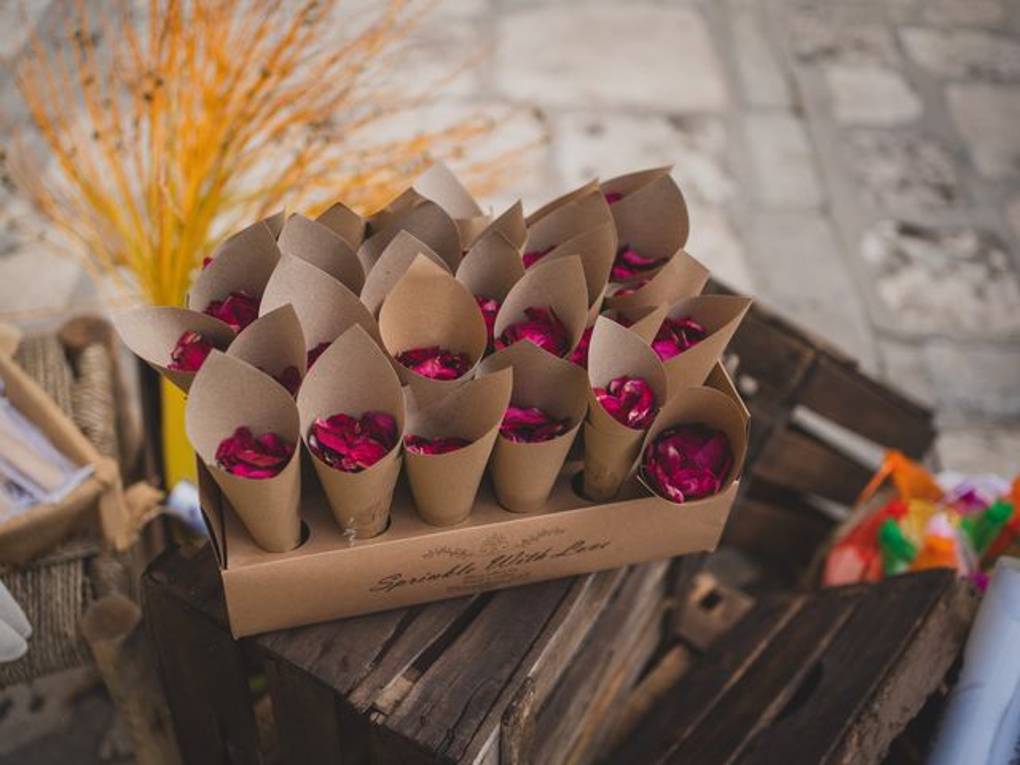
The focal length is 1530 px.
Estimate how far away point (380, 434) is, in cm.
94.3
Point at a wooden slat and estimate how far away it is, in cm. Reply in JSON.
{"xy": [869, 408], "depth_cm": 142.3}
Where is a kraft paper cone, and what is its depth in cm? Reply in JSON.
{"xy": [354, 396], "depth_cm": 94.7}
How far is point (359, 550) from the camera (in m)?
0.943
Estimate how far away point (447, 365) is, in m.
0.991
